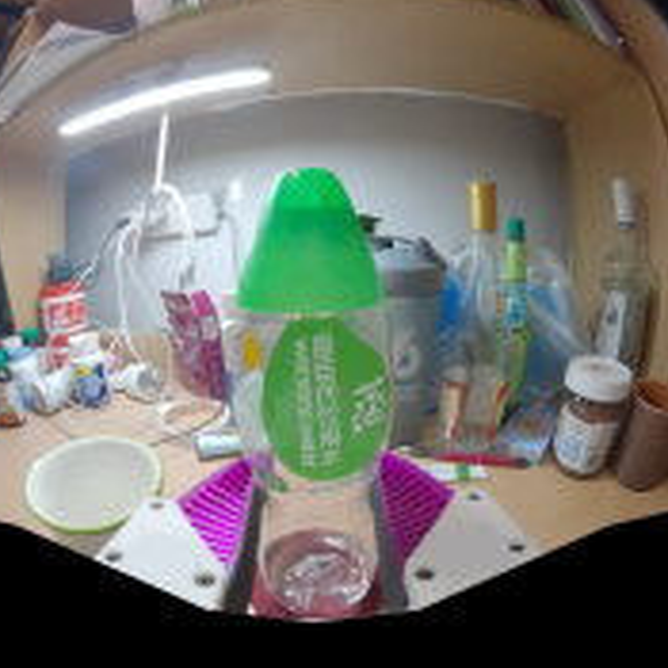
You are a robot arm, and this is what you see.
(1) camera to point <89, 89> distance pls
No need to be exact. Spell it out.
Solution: Twenty-three centimetres
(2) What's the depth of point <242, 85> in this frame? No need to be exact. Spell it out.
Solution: Thirty-four centimetres
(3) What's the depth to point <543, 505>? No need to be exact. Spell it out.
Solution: Twenty-two centimetres
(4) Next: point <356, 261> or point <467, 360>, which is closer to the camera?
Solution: Point <356, 261>
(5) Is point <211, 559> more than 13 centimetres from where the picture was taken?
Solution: No
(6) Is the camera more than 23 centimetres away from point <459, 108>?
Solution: Yes
